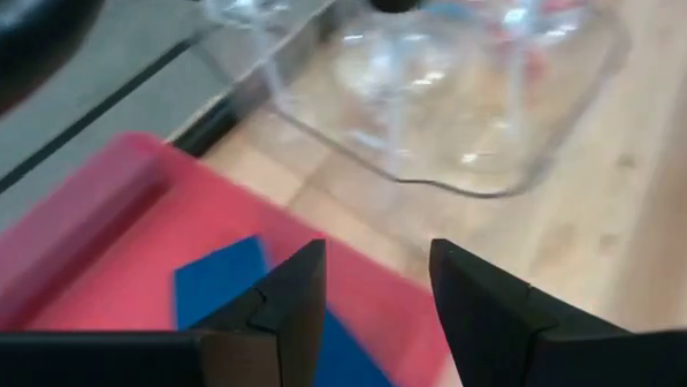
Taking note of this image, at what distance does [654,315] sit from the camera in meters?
0.23

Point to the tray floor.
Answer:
(102, 242)

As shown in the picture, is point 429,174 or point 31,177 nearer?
point 429,174

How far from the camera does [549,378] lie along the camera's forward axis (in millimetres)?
54

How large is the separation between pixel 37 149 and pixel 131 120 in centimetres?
39.5

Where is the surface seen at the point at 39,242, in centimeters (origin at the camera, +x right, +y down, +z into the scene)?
(-19.8, 3.2, 24.2)

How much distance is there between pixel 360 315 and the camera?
0.807 ft

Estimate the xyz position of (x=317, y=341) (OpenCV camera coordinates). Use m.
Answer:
(-0.006, 0.035, 0.089)

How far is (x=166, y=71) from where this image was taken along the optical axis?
68.84 inches

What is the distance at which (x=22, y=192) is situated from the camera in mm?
1434

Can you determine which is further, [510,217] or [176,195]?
[176,195]

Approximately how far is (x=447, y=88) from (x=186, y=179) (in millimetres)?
244

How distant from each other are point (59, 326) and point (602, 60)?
504 millimetres

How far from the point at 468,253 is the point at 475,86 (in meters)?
0.29

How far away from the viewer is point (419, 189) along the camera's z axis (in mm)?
292

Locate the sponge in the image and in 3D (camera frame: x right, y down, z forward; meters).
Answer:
(224, 275), at (-0.080, 0.055, 0.251)

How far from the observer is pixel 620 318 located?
229mm

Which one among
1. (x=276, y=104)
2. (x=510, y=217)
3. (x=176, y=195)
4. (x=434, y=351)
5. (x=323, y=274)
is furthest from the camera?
(x=276, y=104)

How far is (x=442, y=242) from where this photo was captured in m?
0.10
